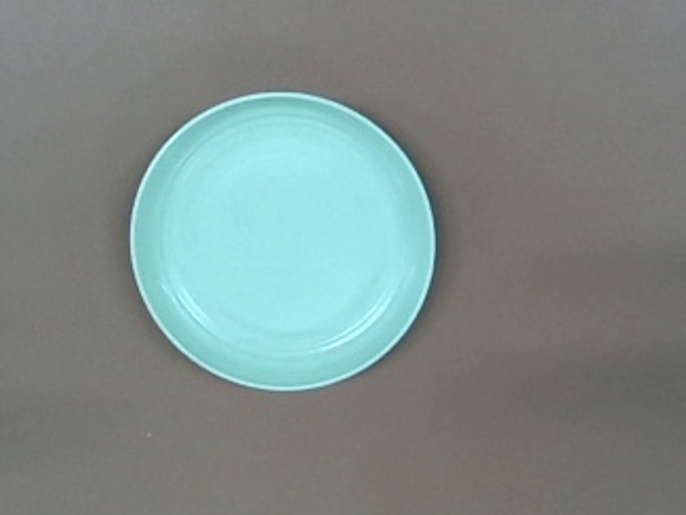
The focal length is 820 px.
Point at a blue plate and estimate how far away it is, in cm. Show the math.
Pixel: (285, 232)
Endpoints: (175, 134), (389, 348)
Apparent size = √((389 - 175)² + (348 - 134)²) = 303 px
True size ≈ 19.9 cm
Distance = focal length · true size / apparent size = 820 · 19.9 / 303 = 53.9 cm
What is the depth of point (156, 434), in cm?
58.8
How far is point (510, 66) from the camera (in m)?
0.533
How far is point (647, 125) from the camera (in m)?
0.542
